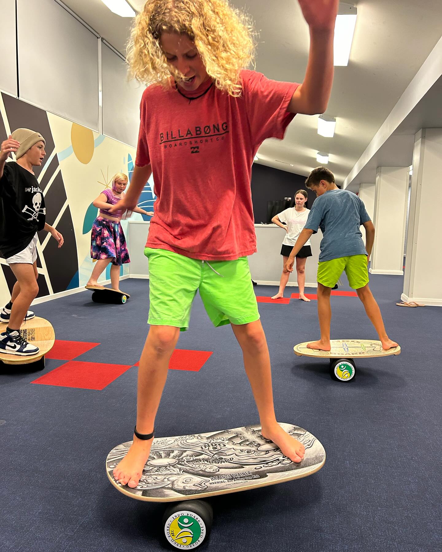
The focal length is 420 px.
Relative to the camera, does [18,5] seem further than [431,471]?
Yes

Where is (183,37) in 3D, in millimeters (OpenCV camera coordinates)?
(-99, -635, 1106)

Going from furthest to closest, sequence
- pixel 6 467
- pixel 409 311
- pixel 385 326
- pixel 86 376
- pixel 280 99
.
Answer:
pixel 409 311
pixel 385 326
pixel 86 376
pixel 6 467
pixel 280 99

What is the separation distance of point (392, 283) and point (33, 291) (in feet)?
21.7

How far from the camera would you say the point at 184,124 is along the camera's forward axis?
1.24m

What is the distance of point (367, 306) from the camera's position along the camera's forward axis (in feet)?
9.12

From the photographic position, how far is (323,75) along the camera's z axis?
1.00m

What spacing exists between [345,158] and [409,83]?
6.23 metres

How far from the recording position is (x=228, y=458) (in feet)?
4.65

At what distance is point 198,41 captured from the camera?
1079mm

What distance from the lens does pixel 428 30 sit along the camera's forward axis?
394 cm

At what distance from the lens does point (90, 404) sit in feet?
6.90

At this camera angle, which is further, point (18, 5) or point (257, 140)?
point (18, 5)

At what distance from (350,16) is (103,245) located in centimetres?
351

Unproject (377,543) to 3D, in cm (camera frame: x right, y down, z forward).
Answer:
(45, 76, 119)

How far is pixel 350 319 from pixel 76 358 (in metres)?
2.81

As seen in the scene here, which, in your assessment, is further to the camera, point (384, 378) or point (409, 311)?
point (409, 311)

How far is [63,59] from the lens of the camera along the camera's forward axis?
530cm

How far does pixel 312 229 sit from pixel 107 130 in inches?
191

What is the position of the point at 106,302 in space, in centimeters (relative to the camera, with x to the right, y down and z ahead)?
(-136, 32, 497)

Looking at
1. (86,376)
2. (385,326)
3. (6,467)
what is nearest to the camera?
(6,467)

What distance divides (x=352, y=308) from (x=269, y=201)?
856 centimetres

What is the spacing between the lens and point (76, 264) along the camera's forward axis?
18.5ft
